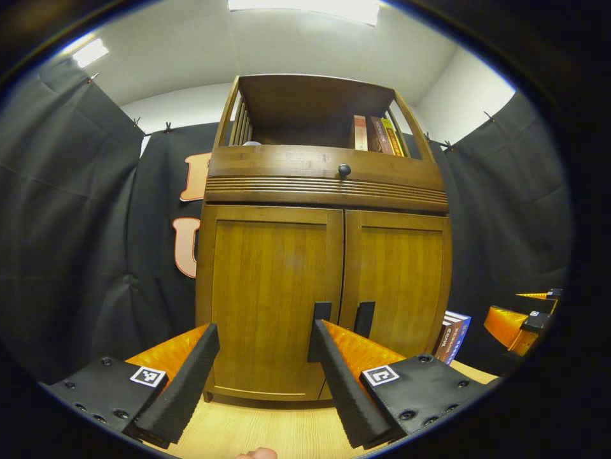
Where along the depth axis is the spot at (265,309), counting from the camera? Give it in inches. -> The camera is 13.4 inches from the spot at (265,309).
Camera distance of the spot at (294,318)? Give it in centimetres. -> Estimated at 34.4 centimetres.
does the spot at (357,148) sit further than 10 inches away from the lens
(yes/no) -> yes
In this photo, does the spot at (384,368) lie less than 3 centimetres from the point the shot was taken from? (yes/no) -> no
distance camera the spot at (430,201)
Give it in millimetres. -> Close to 412 millimetres.
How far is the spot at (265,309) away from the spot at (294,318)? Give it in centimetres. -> 5.8 centimetres
